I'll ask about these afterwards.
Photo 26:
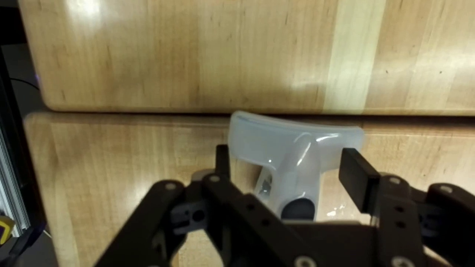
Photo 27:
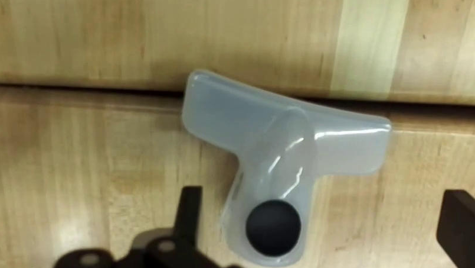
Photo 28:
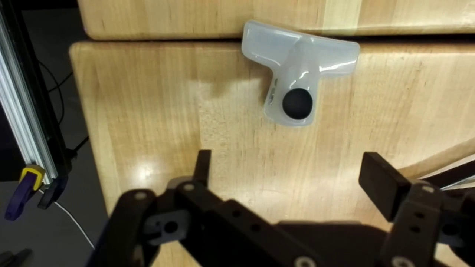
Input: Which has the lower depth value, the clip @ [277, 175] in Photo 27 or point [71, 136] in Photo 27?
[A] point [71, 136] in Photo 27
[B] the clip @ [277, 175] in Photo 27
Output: [B]
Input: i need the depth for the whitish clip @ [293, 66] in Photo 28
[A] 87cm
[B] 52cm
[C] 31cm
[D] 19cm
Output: [D]
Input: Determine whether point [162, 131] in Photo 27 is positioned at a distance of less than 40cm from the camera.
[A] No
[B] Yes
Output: [B]
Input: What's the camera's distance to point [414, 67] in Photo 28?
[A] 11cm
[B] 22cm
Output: [B]
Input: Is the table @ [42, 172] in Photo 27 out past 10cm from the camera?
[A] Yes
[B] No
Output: [A]
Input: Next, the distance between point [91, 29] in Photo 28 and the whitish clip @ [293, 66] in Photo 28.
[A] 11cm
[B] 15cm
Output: [B]
